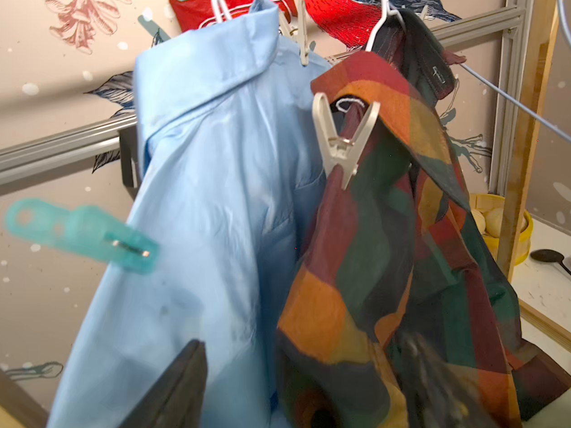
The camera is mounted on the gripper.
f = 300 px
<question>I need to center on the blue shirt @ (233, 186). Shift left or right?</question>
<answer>Left, judging by the image.</answer>
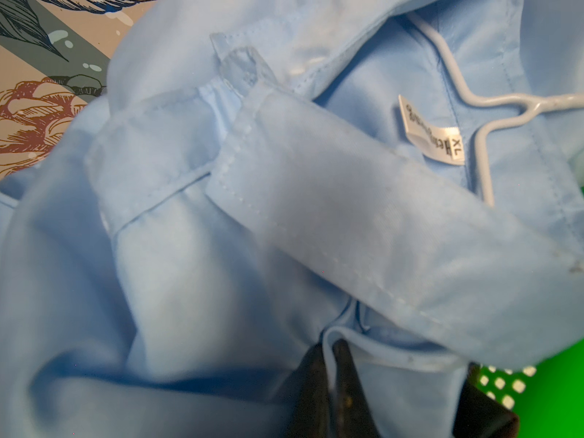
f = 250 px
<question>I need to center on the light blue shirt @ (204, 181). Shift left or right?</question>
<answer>Left, judging by the image.</answer>
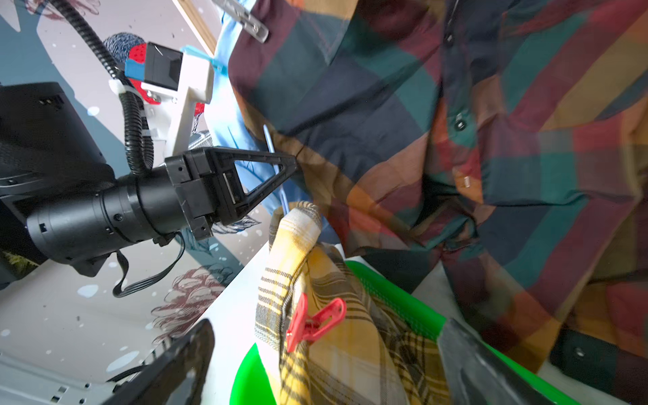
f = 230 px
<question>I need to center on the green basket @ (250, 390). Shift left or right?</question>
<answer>Left, judging by the image.</answer>
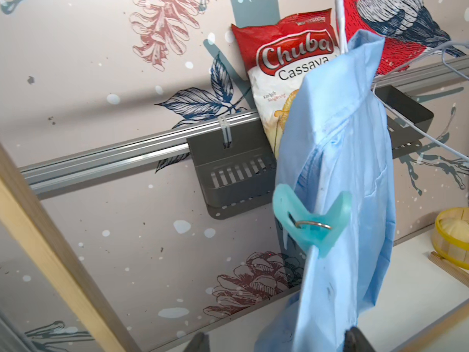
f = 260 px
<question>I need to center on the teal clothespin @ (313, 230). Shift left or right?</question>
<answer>Right, judging by the image.</answer>
